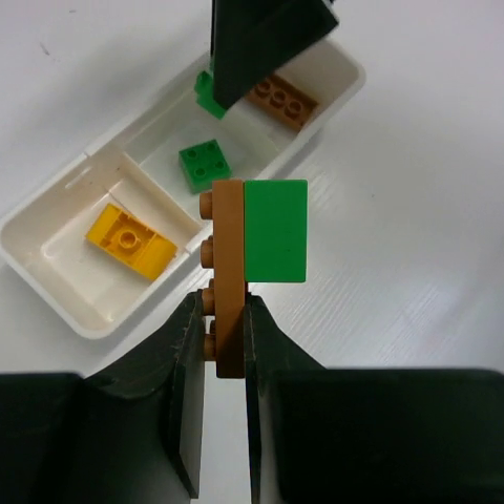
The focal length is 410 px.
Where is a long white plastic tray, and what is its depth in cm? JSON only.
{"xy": [53, 257], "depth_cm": 30.4}
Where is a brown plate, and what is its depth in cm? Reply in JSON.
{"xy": [228, 242], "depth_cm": 12.3}
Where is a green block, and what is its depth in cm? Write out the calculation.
Position in the image: (275, 231)
Edge pixels: (276, 181), (276, 281)
Size in pixels = 281 - 181 = 100 px
Actual size ≈ 3.0 cm
Depth = focal length × actual size / size in pixels = 410 × 3.0 / 100 = 12.3 cm
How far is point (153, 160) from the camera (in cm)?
33.2
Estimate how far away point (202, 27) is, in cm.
37.1
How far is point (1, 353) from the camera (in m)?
0.28
